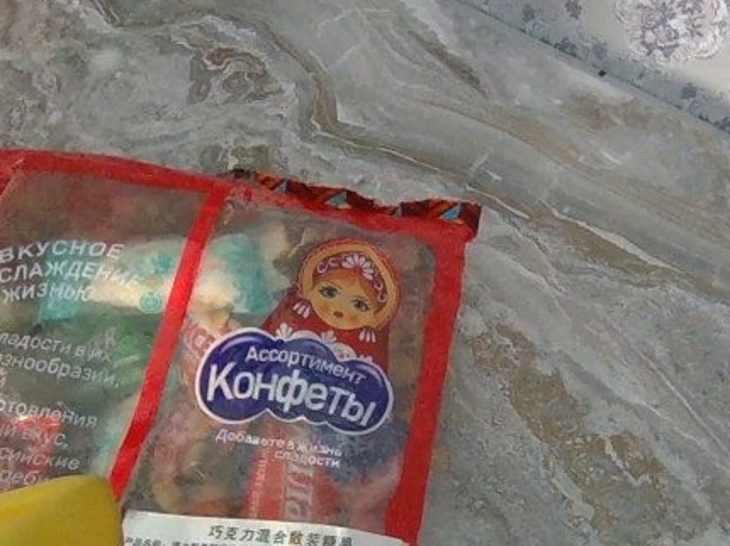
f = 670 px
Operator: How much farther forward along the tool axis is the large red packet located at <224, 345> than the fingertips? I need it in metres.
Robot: 0.129
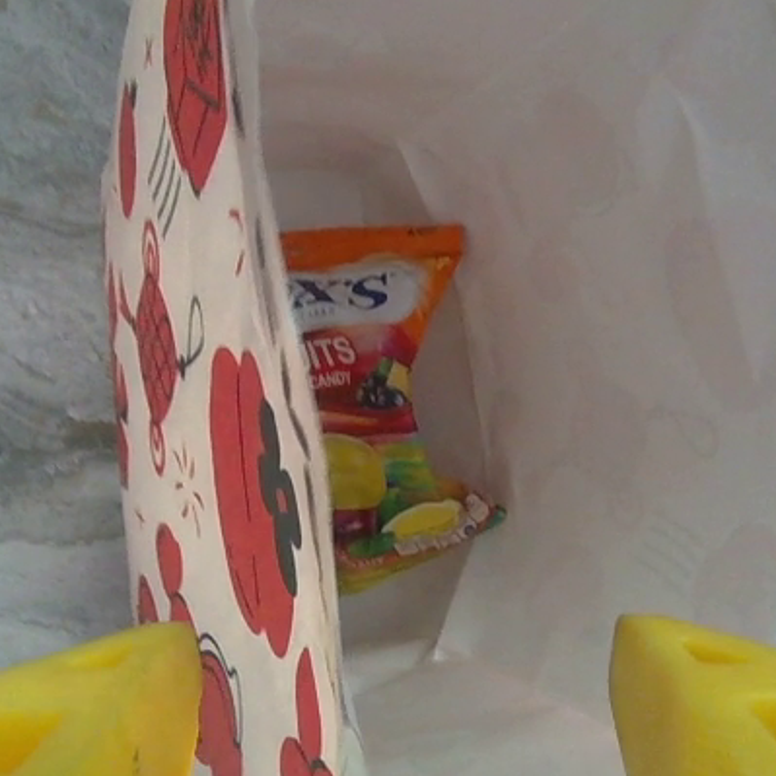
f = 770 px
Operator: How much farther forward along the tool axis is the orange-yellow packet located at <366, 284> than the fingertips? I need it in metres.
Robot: 0.206
